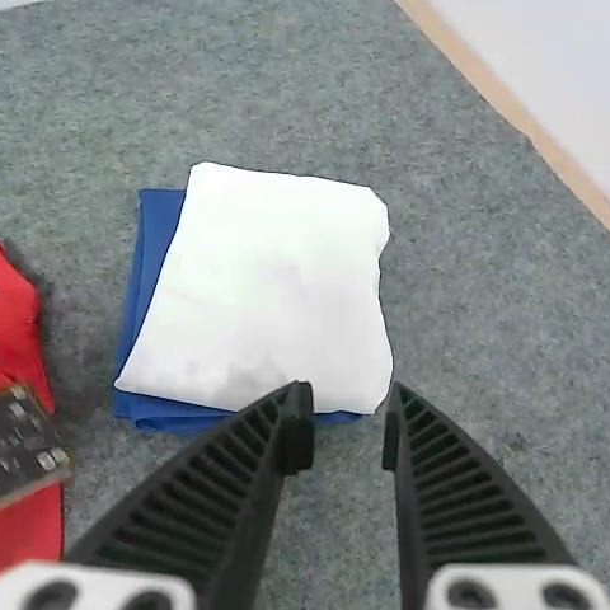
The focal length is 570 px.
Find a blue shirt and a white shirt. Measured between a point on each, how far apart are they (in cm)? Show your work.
Blue shirt: pixel (159, 240), depth ~ 32.2 cm
White shirt: pixel (270, 298), depth ~ 30.5 cm
Offset across the image ~ 7.1 cm
Depth offset = 32.2 - 30.5 = 1.7 cm
Straight-line distance = sqrt(offset across the image**2 + depth offset**2) = sqrt(7.1**2 + 1.7**2) = 7.3 cm
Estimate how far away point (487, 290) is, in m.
0.376
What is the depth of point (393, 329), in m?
0.353
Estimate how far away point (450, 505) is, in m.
0.092
